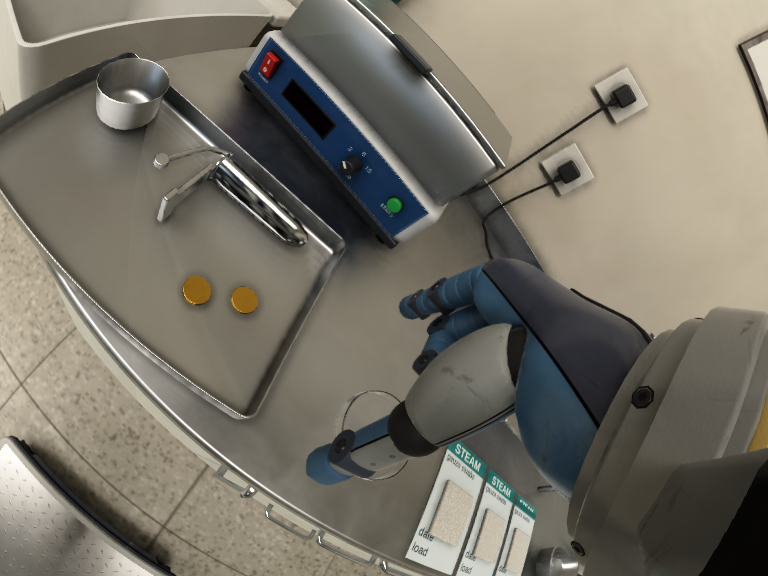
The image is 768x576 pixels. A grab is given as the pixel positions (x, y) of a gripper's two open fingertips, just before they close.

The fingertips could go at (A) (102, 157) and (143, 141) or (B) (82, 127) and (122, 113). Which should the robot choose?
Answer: B

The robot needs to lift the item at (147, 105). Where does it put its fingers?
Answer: [[85, 121], [164, 124]]

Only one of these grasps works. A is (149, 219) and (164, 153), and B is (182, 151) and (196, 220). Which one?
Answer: B

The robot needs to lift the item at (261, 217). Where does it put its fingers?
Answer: [[155, 223], [208, 159]]

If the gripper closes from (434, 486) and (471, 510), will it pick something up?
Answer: Yes

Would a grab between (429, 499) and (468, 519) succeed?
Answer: Yes

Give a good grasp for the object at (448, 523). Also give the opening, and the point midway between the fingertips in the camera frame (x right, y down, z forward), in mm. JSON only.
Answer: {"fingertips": [[443, 550], [458, 482]], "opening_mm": 88, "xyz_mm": [79, 267, 311]}

